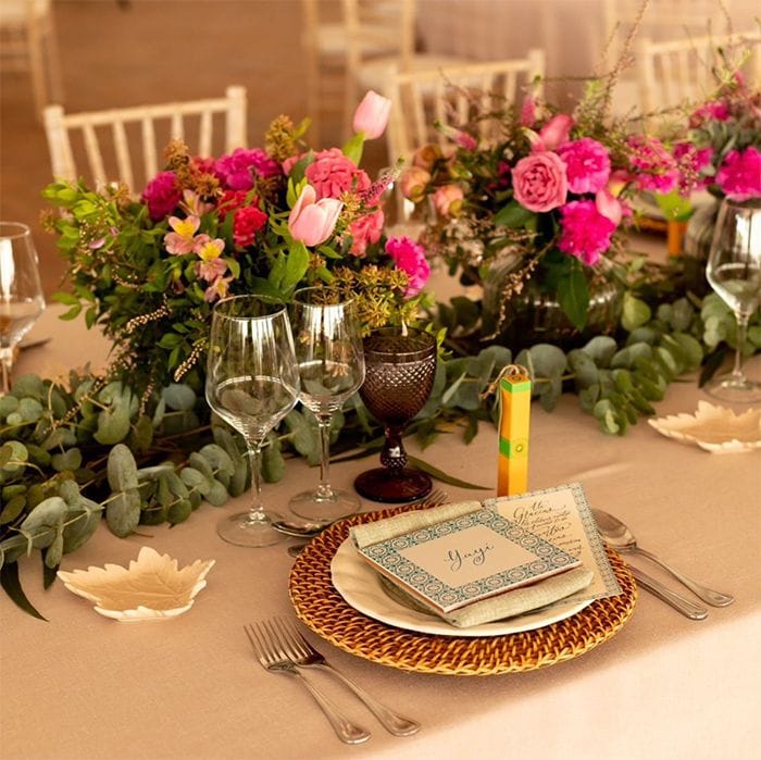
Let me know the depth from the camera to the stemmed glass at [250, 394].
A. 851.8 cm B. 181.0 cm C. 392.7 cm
B. 181.0 cm
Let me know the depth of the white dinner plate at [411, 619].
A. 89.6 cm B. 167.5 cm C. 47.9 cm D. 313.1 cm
B. 167.5 cm
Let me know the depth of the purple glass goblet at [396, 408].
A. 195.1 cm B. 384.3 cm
A. 195.1 cm
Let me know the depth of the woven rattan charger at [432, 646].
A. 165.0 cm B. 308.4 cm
A. 165.0 cm
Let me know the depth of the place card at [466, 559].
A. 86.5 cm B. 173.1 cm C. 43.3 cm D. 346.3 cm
B. 173.1 cm
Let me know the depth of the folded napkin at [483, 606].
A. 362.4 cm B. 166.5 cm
B. 166.5 cm
